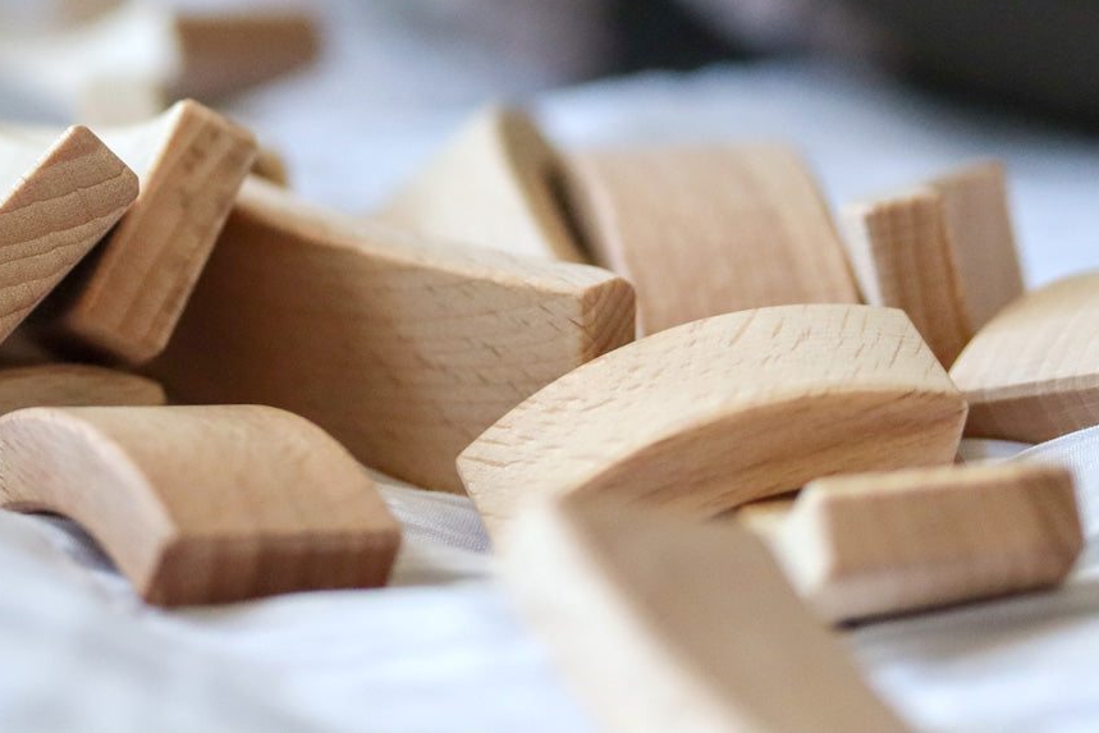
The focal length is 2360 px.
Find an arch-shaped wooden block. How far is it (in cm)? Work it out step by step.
Location: (724, 412)
Endpoints: (456, 463), (947, 376)
Size in pixels = √((947 − 456)² + (463 − 376)²) = 499 px
Physical size ≈ 6.2 cm
Distance = focal length × physical size ÷ size in pixels = 2360 × 6.2 ÷ 499 = 29.3 cm
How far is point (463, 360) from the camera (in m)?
0.330
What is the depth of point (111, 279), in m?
0.320
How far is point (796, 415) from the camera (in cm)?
28.8
